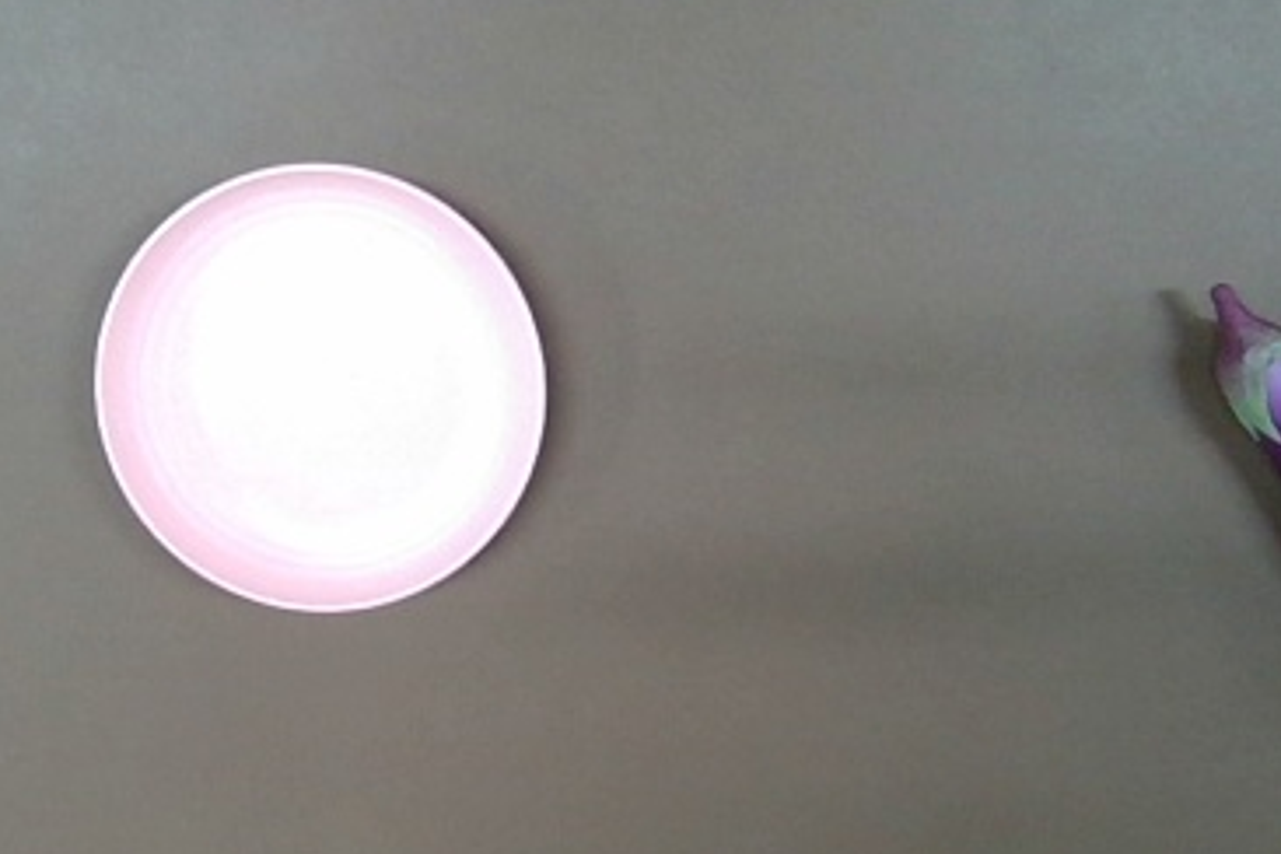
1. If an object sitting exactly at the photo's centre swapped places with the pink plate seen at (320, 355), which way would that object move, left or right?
left
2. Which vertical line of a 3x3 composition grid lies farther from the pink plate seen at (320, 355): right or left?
right
